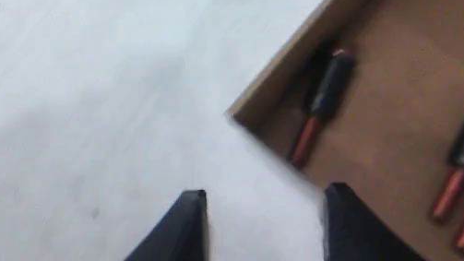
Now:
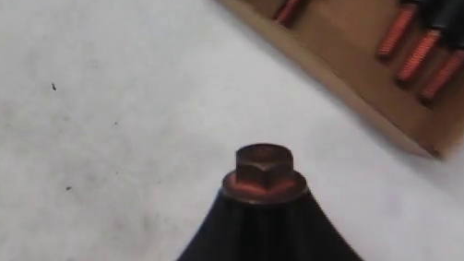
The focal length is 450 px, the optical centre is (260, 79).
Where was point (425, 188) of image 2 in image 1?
out of view
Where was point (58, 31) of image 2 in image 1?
[63, 220]
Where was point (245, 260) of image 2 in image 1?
on the gripper
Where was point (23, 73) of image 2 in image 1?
out of view
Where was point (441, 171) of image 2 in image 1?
out of view
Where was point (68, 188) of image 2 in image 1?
out of view
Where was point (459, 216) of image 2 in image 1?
out of view
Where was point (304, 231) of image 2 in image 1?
on the gripper
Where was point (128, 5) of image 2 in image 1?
[133, 190]
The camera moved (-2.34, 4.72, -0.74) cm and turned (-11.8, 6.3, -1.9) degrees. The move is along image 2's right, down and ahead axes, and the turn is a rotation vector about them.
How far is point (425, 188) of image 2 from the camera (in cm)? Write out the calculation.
Match in image 1: out of view, so can't triangulate
Estimated depth ≈ 24.4 cm
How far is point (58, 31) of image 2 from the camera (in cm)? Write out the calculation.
Match in image 1: (63, 220)
Lens distortion: small
Without the rotation = (63, 220) rotated by (11.8, -6.3, 1.9) degrees = (7, 121)
Shift in y = 121 - 31 = 90 px
Pixels from centre = 121 - 79 = 42 px
Depth = (focal length × move down - pixels from centre × move ahead) / shift = (450 × 4.72 - 42 × (-0.74)) / 90 = (2124 - (-31.08)) / 90 = 2155.08 / 90 = 23.9 cm
